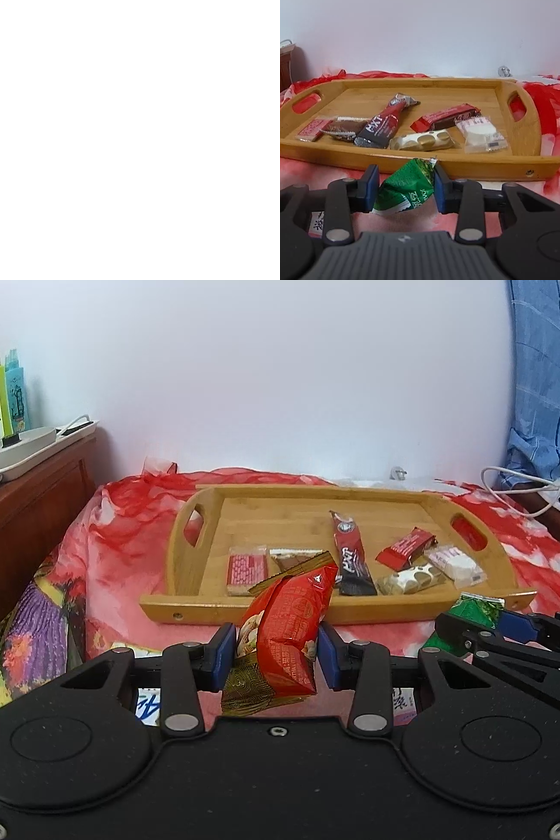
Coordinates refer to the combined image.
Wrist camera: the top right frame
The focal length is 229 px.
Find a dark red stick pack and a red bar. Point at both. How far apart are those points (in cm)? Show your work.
Dark red stick pack: pixel (382, 124), depth ~ 27.2 cm
Red bar: pixel (444, 117), depth ~ 27.0 cm
Offset in the image plane ~ 7.5 cm
Depth offset = 27.2 - 27.0 = 0.2 cm
Total distance = sqrt(offset in the image plane**2 + depth offset**2) = sqrt(7.5**2 + 0.2**2) = 7.5 cm
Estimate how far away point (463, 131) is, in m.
0.246
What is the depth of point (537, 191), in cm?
16.8
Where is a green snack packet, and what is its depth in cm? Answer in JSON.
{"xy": [406, 189], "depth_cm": 12.7}
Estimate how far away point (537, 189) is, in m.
0.170
